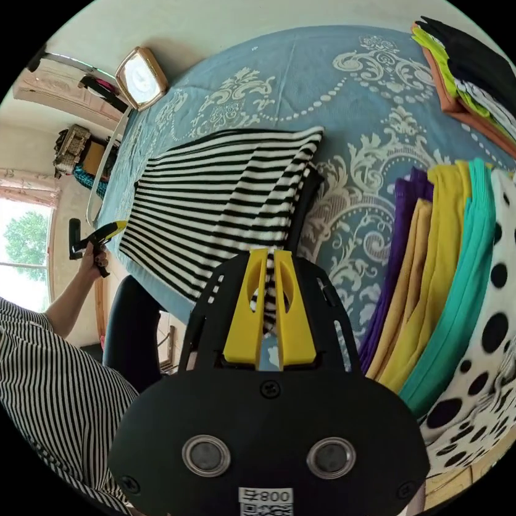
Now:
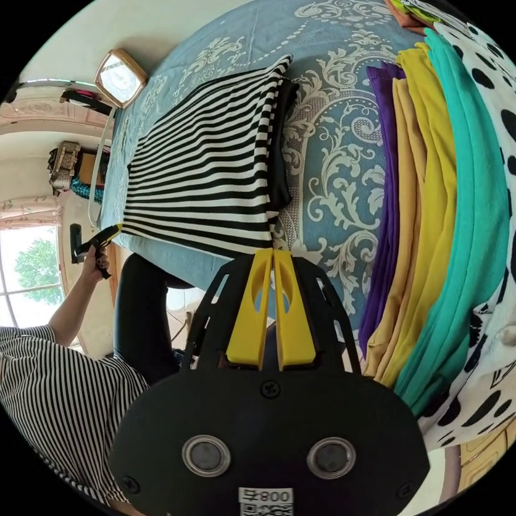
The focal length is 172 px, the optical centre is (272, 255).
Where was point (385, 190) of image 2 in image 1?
[377, 307]
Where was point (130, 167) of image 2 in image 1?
[137, 186]
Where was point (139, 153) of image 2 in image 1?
[148, 175]
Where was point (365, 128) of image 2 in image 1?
[376, 245]
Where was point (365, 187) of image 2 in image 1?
[360, 302]
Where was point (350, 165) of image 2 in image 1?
[353, 279]
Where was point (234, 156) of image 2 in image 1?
[249, 236]
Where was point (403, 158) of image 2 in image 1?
[399, 293]
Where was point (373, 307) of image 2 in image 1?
hidden
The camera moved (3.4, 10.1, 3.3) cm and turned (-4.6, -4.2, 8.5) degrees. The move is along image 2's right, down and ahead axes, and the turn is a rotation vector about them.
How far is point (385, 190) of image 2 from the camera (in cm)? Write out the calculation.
In image 1: (377, 307)
Lens distortion: too large to triangulate
Depth ≈ 15.1 cm
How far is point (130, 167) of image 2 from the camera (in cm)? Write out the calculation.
In image 1: (137, 186)
Lens distortion: too large to triangulate
Depth ≈ 44.0 cm
